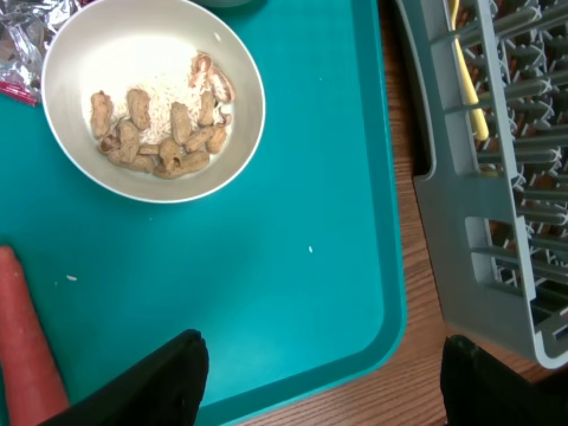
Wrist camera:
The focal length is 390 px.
Using the usual image convention with the origin at the top-left corner, which has a smaller row index: the yellow spoon near 478,116 or the orange carrot near 36,394?
[A] the orange carrot
[B] the yellow spoon
Answer: [B] the yellow spoon
Would pushing the orange carrot near 36,394 to the right, as seen from the camera, move it toward the yellow spoon near 478,116?
[A] yes
[B] no
Answer: [A] yes
If pixel rows were numbered from the bottom of the photo upward, which of the yellow spoon near 478,116 or the orange carrot near 36,394 would sit on a lower-numbered row?
[A] the orange carrot
[B] the yellow spoon
Answer: [A] the orange carrot
If the arm carries something sideways from the yellow spoon near 478,116 to the orange carrot near 36,394, which direction does it move across the picture, left or right?
[A] left
[B] right
Answer: [A] left
